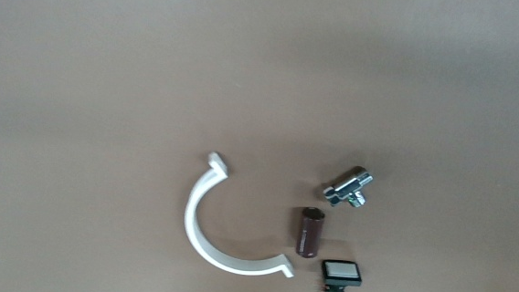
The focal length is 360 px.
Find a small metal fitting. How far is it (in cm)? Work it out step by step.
Pixel: (346, 187)
Edges: (332, 205), (371, 176)
Size in pixels = √((371 - 332)² + (205 - 176)²) = 49 px
Real size ≈ 5.8 cm
Distance from the camera = focal length · real size / size in pixels = 360 · 5.8 / 49 = 42.6 cm
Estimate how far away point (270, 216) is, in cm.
46.3
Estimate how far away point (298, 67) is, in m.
0.38
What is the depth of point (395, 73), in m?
0.38
